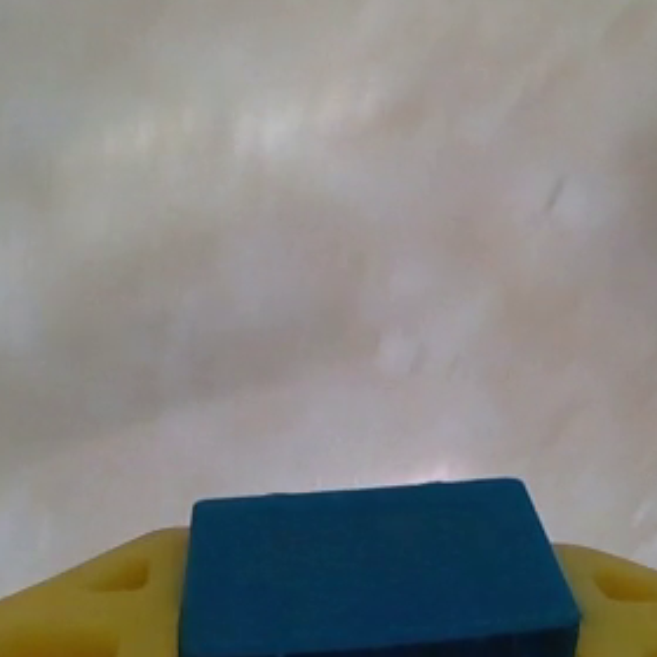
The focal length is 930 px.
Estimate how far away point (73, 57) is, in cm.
15.8
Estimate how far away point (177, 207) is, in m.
0.168
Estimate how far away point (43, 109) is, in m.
0.157
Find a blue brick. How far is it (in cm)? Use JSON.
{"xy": [381, 637], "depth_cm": 6.0}
